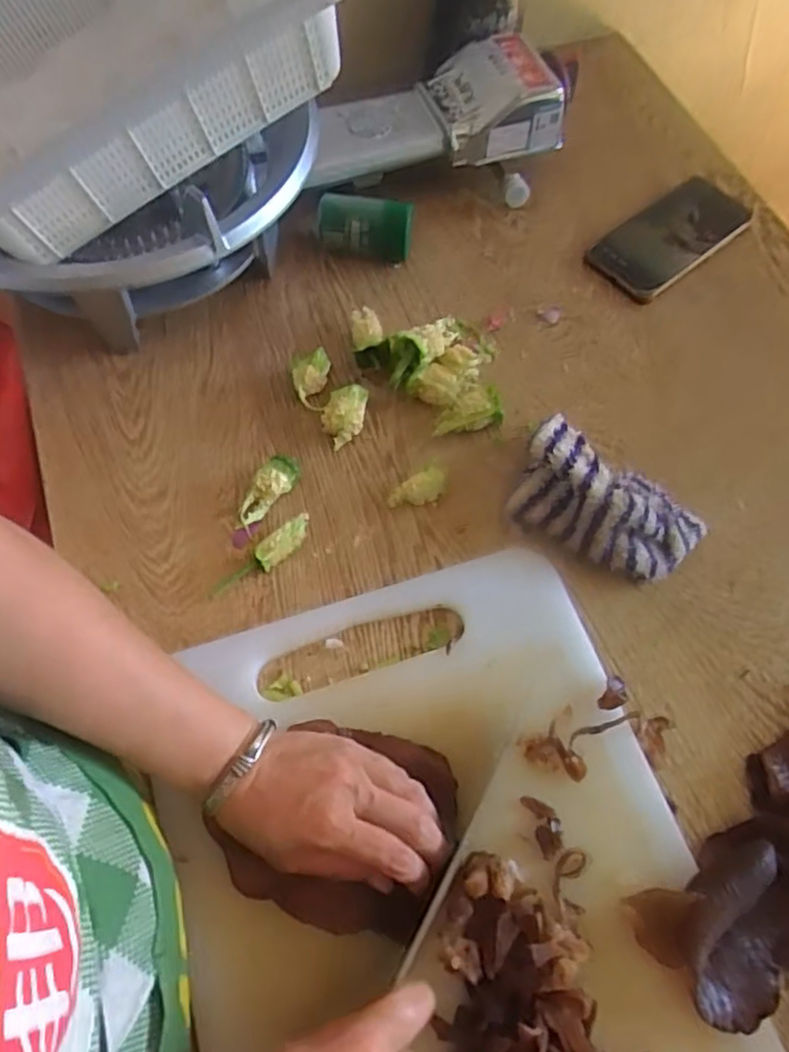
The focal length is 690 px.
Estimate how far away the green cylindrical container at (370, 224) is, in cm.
63.6
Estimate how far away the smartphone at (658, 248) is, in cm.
66.4
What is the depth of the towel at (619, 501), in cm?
50.6
